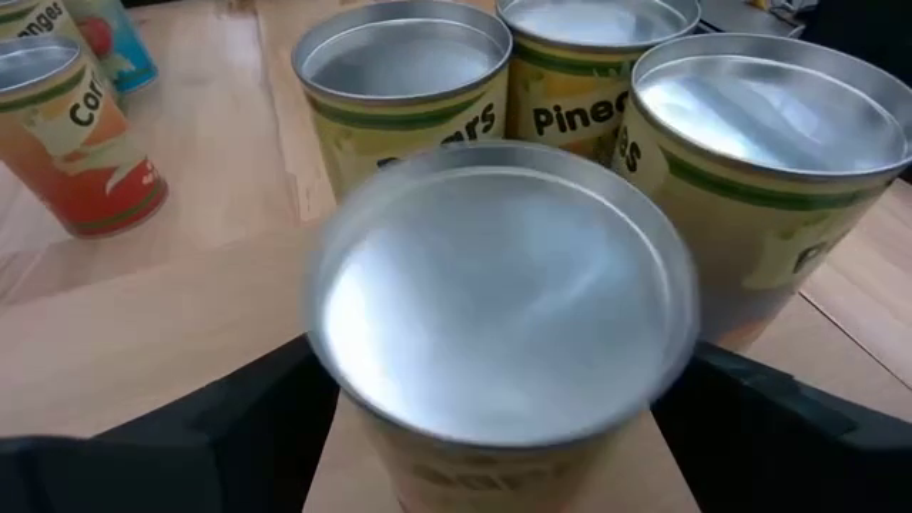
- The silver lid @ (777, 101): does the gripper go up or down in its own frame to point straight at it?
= up
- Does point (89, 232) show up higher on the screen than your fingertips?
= yes
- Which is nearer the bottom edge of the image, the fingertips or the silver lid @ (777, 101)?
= the fingertips
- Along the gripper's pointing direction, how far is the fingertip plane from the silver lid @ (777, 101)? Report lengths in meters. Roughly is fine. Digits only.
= 0.03
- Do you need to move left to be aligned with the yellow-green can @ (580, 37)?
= no
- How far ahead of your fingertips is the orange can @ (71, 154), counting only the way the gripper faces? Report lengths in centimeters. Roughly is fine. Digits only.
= 16
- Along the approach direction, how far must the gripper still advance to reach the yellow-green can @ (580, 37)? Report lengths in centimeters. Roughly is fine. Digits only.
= 7
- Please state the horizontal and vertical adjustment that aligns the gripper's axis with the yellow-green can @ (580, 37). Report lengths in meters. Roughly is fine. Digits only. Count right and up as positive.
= (0.03, 0.07)
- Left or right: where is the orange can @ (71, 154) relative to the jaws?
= left
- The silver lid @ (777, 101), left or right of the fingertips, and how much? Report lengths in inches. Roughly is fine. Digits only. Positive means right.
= 3
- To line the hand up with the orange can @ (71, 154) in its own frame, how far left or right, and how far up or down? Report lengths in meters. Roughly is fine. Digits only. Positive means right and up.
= (-0.22, 0.02)
